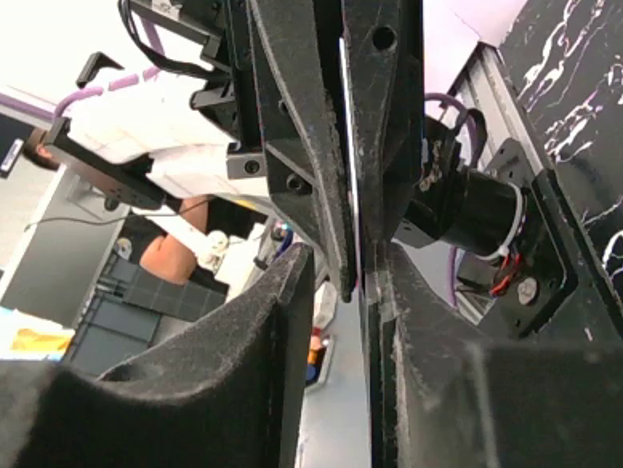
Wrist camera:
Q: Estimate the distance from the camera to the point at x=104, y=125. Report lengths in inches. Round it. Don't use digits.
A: Nineteen inches.
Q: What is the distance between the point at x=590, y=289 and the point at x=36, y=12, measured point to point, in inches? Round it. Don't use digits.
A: Twenty-five inches.
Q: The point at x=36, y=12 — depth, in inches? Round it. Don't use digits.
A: Twenty-eight inches.
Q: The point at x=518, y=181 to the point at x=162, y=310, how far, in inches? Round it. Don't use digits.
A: Ninety-six inches.
